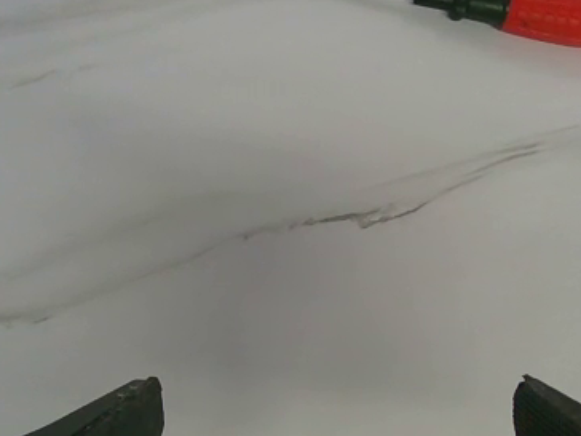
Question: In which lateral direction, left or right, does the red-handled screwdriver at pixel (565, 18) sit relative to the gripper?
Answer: right

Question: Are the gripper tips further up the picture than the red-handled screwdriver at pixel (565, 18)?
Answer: no

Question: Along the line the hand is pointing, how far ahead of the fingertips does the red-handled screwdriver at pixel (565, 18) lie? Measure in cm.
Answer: 20.1

